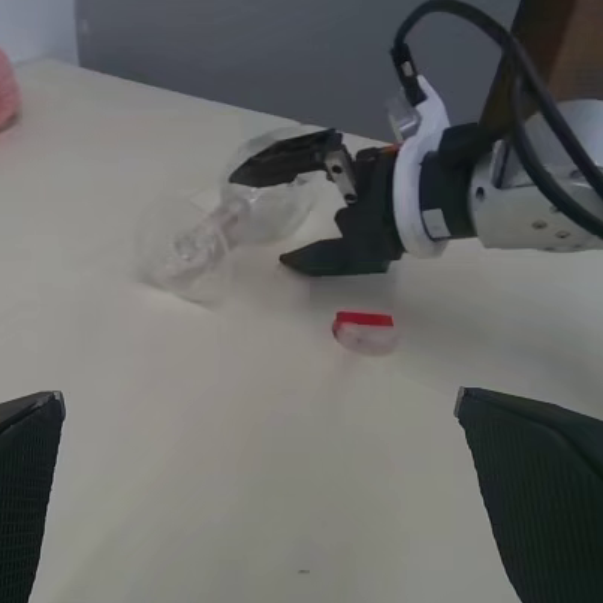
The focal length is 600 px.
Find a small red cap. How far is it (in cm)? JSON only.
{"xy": [364, 328], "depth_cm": 36.3}
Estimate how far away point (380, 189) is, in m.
0.320
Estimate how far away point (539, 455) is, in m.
0.079
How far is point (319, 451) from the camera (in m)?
0.293
